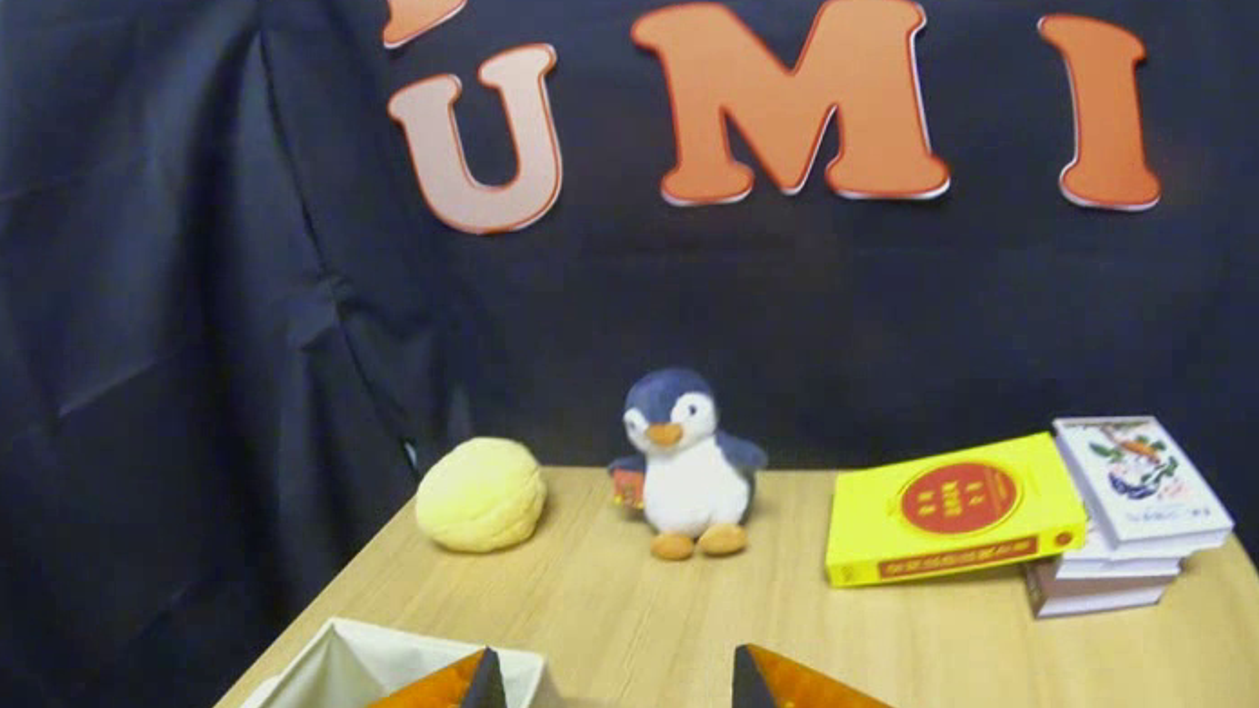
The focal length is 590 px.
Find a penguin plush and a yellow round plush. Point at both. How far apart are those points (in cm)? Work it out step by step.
Penguin plush: at (692, 468), depth ≈ 64.7 cm
Yellow round plush: at (475, 495), depth ≈ 68.4 cm
Gap across the image ≈ 25.4 cm
Depth gap = 68.4 - 64.7 = 3.7 cm
Distance = sqrt(gap across the image^2 + depth gap^2) = sqrt(25.4^2 + 3.7^2) = 25.7 cm
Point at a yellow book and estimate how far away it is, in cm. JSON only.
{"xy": [975, 507], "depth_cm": 51.7}
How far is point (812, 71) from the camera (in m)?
0.573
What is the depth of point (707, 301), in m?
0.802
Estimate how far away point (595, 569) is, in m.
0.663
